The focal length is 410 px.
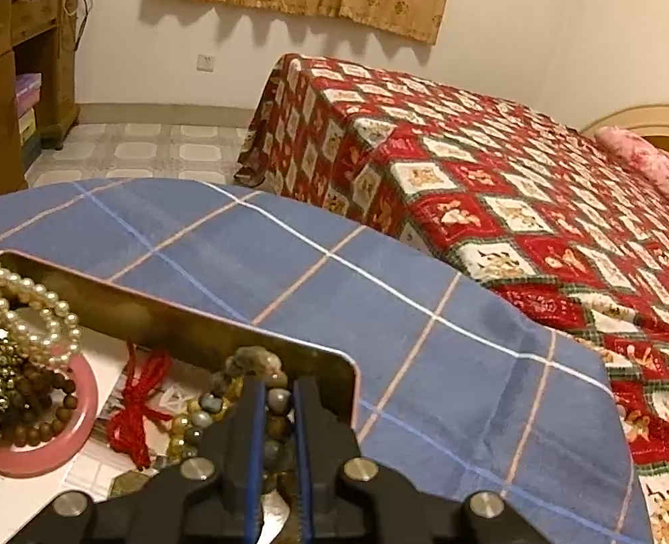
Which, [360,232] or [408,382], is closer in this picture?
[408,382]

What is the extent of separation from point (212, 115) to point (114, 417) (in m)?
2.110

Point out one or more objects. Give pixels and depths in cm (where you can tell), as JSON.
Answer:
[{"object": "red patterned cover", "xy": [556, 204], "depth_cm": 56.9}, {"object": "blue checked table cloth", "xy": [421, 311], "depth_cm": 28.5}, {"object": "pink bangle", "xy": [87, 408]}]

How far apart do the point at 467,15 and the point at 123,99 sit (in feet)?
6.500

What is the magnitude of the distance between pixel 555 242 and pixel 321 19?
1899 mm

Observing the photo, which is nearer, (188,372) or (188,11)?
(188,372)

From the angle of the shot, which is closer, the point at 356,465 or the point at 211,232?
the point at 356,465

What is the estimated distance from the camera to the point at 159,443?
16.6 cm

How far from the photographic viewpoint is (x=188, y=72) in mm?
1823

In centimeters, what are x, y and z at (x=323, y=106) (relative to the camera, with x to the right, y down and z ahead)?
(-1.5, -33.8, 79.7)

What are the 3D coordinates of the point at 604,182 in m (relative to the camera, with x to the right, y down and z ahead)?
(0.803, -0.264, 0.999)

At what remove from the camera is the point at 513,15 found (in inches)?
79.02

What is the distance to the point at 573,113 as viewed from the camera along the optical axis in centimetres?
215.5

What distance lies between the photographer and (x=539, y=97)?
2408 mm

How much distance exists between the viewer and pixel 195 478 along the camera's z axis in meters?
0.069

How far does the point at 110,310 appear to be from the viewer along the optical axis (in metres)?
0.186

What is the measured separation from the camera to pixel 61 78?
1.352 m
